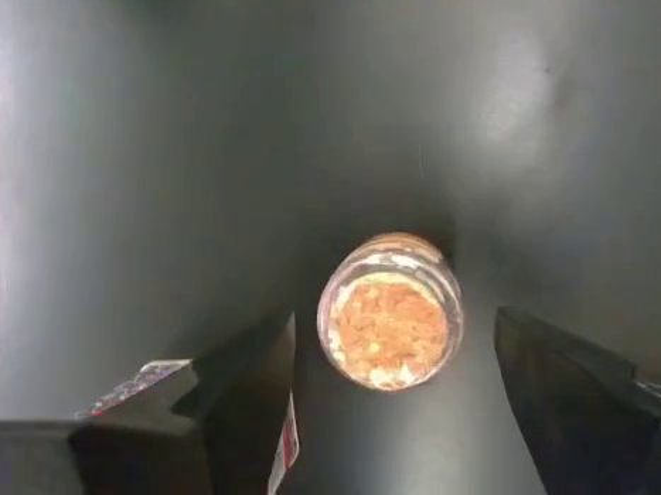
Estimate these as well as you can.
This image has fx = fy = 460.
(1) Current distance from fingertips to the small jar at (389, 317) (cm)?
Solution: 0.5 centimeters
